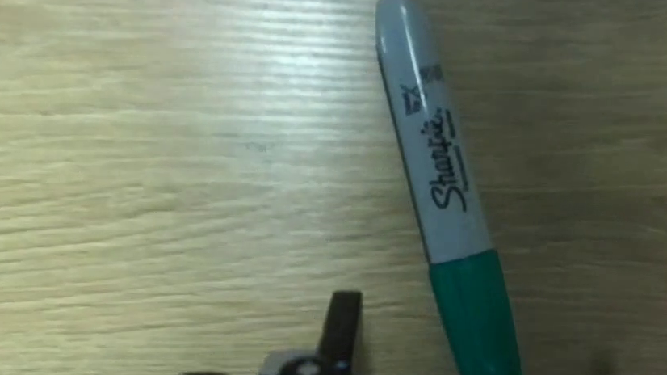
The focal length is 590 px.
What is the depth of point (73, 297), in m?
0.19
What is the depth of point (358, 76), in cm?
19.7
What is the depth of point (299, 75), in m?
0.20
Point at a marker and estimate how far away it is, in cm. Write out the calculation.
Position in the image: (446, 181)
Edges: (414, 210), (478, 194)
Size in pixels = sqrt((478 - 414)**2 + (210 - 194)**2) = 66 px
Physical size ~ 2.1 cm
Distance from the camera = focal length * physical size / size in pixels = 590 * 2.1 / 66 = 18.8 cm
